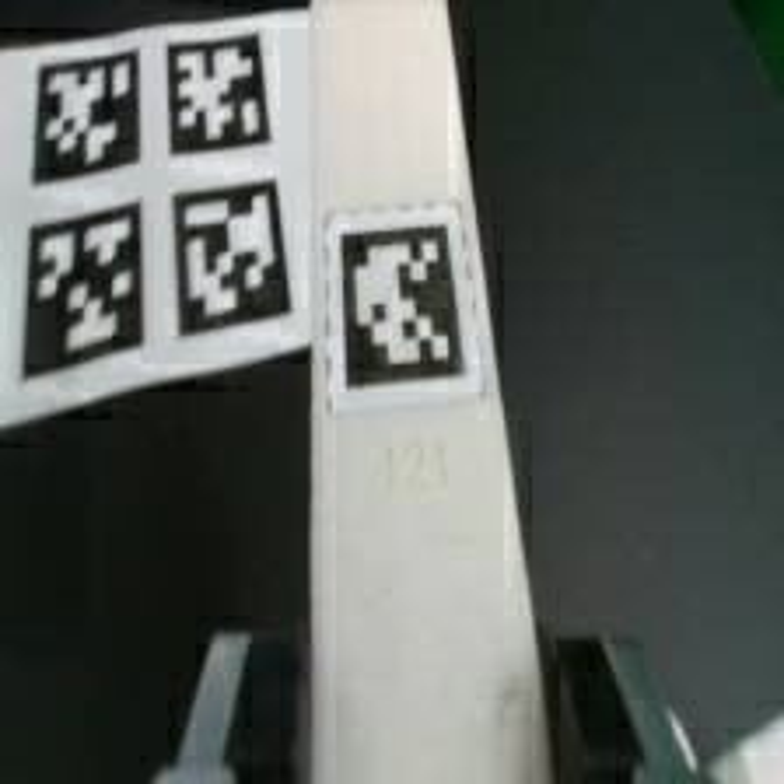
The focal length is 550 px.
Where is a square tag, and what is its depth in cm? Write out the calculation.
Pixel: (89, 110)
Opposite edges: (36, 117), (138, 117)
Span in the image = 138 - 36 = 102 px
Physical span: about 4.7 cm
Distance from the camera = focal length * physical span / span in the image = 550 * 4.7 / 102 = 25.3 cm
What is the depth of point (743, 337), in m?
0.268
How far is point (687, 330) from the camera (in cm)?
26.6
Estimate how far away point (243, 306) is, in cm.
24.5
